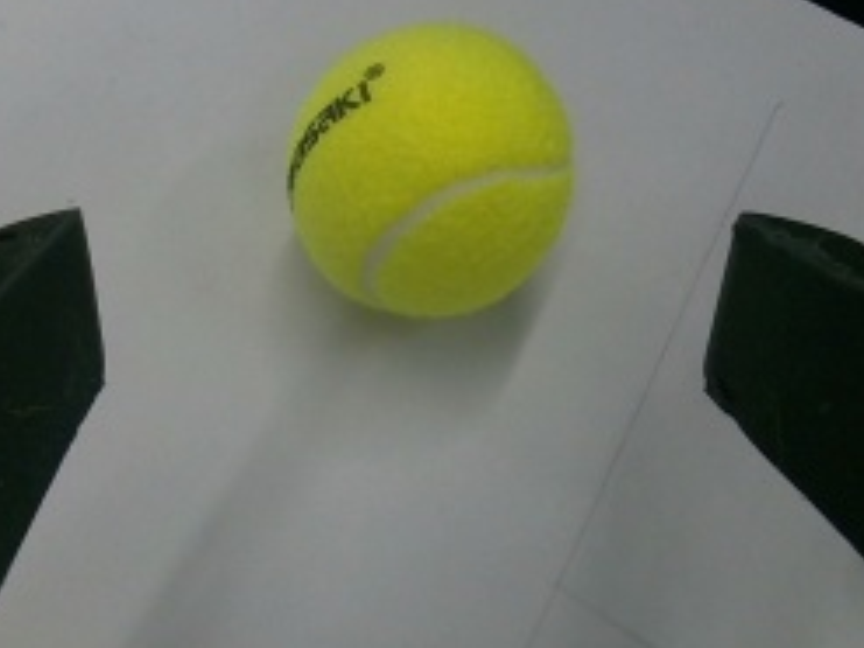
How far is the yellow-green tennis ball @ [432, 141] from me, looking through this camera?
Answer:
Roughly 148 millimeters.
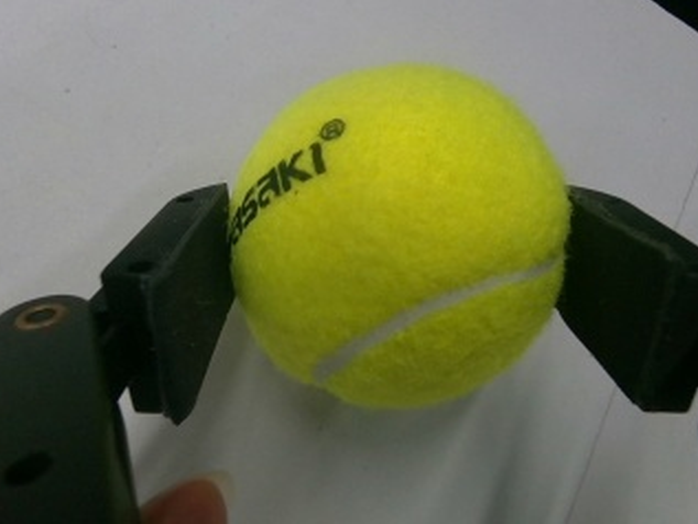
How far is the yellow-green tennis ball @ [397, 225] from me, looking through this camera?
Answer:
Roughly 63 millimeters.
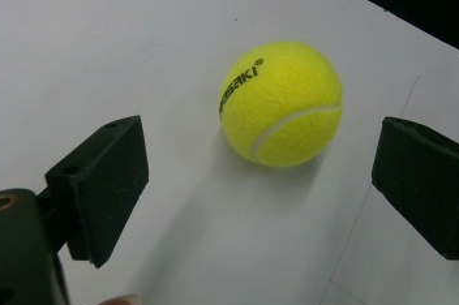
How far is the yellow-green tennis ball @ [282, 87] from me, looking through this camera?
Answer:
Roughly 125 millimeters.
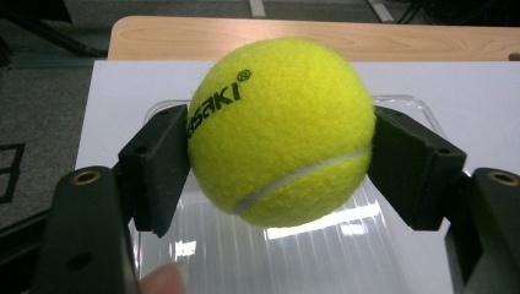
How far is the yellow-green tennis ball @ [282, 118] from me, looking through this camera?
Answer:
Roughly 63 millimeters.
